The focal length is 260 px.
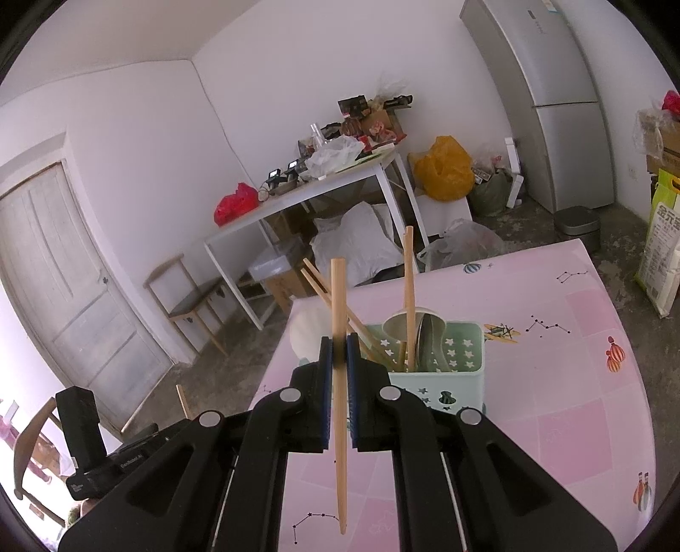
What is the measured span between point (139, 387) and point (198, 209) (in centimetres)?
154.2

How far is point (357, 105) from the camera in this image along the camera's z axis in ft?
4.989

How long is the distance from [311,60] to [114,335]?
268.1cm

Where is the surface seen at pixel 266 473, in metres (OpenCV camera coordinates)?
(-0.016, 0.044, 0.046)

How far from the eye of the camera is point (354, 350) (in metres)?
0.106

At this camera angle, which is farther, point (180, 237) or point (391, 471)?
point (180, 237)

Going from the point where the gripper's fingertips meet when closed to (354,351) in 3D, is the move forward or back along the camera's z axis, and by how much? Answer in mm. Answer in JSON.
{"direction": "back", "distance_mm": 24}

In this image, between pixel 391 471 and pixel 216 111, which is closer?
pixel 391 471

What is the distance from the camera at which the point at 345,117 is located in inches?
49.11

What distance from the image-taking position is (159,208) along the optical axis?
1631 mm

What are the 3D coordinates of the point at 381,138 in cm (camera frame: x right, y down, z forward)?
(29.4, -92.6, 150.7)

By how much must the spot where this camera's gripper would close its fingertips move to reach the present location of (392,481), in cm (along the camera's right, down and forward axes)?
(6.3, 19.2, 9.8)

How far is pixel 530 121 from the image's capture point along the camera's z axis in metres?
1.072

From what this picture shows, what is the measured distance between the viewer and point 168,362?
1.704m

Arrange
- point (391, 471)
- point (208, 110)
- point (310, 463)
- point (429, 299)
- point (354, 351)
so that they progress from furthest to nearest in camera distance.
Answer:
point (208, 110) → point (429, 299) → point (310, 463) → point (391, 471) → point (354, 351)

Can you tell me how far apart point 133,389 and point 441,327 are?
2.128 m

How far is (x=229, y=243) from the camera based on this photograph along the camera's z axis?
7.062ft

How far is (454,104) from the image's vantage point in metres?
1.516

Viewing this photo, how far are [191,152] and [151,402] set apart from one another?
2.128m

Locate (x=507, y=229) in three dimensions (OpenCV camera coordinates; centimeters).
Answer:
(111.6, -33.5, 142.2)

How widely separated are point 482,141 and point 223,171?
2341 mm

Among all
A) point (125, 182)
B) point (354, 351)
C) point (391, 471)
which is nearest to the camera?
point (354, 351)

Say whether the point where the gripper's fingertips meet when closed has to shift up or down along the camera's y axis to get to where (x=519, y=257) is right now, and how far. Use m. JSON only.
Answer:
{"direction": "up", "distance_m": 0.086}

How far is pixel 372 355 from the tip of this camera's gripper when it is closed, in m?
0.143

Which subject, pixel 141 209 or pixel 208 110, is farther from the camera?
pixel 208 110

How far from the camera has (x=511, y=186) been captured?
5.023ft

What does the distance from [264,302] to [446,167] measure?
164.5 centimetres
